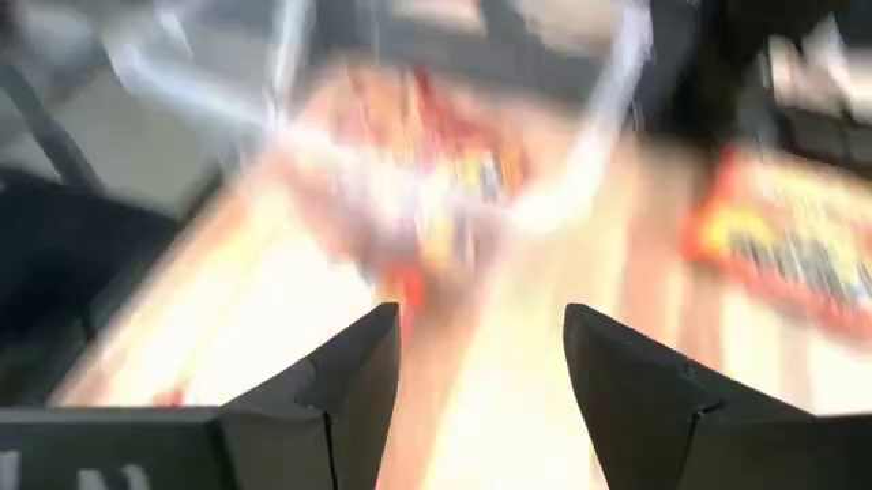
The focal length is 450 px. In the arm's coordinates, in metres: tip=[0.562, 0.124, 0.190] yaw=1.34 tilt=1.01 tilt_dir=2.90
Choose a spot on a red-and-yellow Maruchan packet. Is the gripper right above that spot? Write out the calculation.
Red-and-yellow Maruchan packet: at (780, 230)
Spot straight below the gripper: (454, 475)
Error right in the picture ≈ 0.266 m
Error up in the picture ≈ 0.180 m
Picture right, in the arm's axes = (cos(yaw), sin(yaw)) = (cos(1.34), sin(1.34)) = (0.229, 0.973)
Picture up, in the arm's axes = (-sin(yaw), cos(yaw)) = (-0.973, 0.229)
Move = error right × picture right + error up × picture up = 0.266 × (0.229, 0.973) + 0.180 × (-0.973, 0.229) = (-0.114, 0.300) m
Target = tip + move = (0.562, 0.124) + (-0.114, 0.300) = (0.448, 0.424) m
Length of the move = √((-0.114)² + 0.300²) = 0.321 m
Lined up (within 0.02 m)? 0.321 ≥ 0.02, so no
